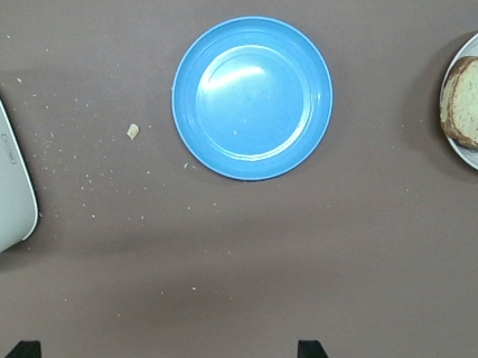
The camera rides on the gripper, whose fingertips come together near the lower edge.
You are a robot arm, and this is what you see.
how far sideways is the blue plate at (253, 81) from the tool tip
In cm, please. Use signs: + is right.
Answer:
7.9
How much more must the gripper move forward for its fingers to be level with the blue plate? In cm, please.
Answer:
39.4
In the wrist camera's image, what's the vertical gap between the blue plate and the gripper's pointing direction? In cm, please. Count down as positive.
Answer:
-16.0
